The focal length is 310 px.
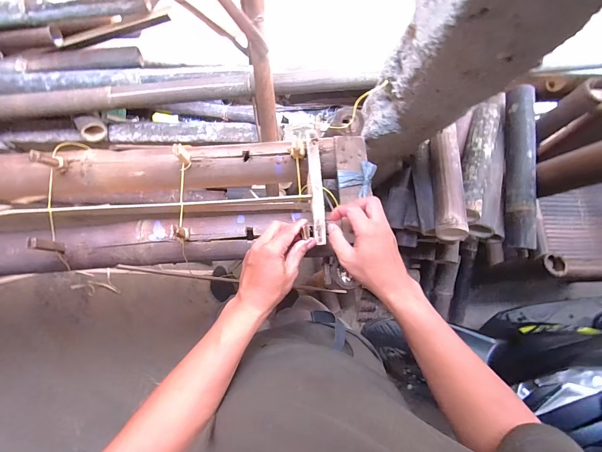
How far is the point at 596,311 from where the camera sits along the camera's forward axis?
1.174 m

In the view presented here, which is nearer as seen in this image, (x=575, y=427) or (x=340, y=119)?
(x=340, y=119)

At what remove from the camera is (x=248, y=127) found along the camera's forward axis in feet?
3.748

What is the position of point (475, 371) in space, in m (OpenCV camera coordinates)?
(0.208, 0.172, 0.365)

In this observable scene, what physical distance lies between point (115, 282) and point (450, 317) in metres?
1.576

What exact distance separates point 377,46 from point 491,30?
2.529 feet

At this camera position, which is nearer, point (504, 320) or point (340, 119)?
point (340, 119)

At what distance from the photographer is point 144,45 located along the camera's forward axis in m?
1.257

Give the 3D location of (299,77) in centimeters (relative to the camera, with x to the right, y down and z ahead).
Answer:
(-0.5, -53.3, 110.7)

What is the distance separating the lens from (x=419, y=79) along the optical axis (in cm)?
50.5

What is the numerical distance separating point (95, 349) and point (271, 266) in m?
1.487

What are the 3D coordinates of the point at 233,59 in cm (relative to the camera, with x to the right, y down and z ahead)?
(-29.7, -72.9, 135.1)

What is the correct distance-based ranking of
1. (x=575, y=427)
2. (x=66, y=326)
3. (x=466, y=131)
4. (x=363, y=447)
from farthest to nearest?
(x=66, y=326)
(x=466, y=131)
(x=575, y=427)
(x=363, y=447)

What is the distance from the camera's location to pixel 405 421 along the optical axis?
28.1 centimetres

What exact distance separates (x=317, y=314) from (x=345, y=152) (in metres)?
0.295

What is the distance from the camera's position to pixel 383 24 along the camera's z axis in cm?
102.6

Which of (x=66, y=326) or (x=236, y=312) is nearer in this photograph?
(x=236, y=312)

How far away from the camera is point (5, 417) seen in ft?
4.573

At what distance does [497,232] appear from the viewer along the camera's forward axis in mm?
795

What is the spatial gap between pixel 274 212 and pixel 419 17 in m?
0.374

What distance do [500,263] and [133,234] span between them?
54.09 inches

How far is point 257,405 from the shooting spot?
324mm

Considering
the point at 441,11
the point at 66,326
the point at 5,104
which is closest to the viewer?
the point at 441,11
